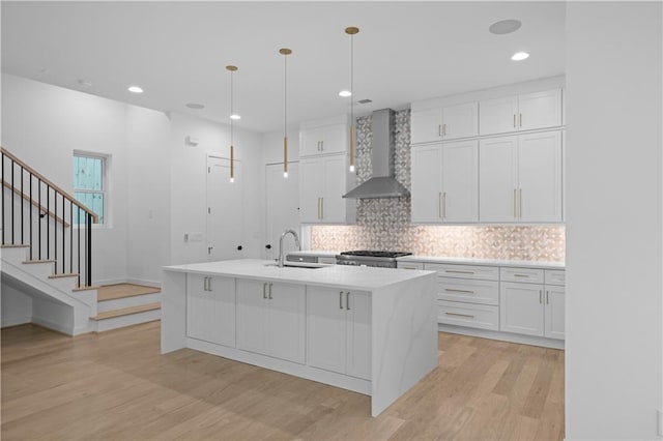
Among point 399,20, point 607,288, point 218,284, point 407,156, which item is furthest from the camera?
point 407,156

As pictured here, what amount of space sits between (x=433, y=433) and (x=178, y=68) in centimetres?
394

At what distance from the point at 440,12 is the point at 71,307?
16.5 feet

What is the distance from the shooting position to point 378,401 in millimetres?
2799

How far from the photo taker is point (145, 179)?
6.34m

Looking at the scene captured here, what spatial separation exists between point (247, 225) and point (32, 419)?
458cm

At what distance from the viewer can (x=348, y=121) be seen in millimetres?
6082

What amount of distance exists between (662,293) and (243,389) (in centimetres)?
277

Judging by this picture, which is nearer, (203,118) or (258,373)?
(258,373)

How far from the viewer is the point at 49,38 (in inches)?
137

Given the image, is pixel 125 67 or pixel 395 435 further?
pixel 125 67

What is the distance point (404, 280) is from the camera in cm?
314

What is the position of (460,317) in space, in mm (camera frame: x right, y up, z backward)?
(1499, -1126, -4793)

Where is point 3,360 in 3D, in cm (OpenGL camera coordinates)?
(-312, -134, -393)

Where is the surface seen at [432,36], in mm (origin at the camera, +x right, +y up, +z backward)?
(836, 1522, -3414)

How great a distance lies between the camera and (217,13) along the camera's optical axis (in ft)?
10.00

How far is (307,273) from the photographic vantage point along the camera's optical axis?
354 centimetres

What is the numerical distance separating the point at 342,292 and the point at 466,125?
2.91 meters

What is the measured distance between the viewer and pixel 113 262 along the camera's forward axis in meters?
6.53

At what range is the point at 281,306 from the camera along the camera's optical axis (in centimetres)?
353

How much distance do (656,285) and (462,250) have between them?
332 centimetres

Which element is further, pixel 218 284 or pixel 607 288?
pixel 218 284

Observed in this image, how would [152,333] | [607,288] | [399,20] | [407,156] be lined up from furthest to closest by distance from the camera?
[407,156] → [152,333] → [399,20] → [607,288]
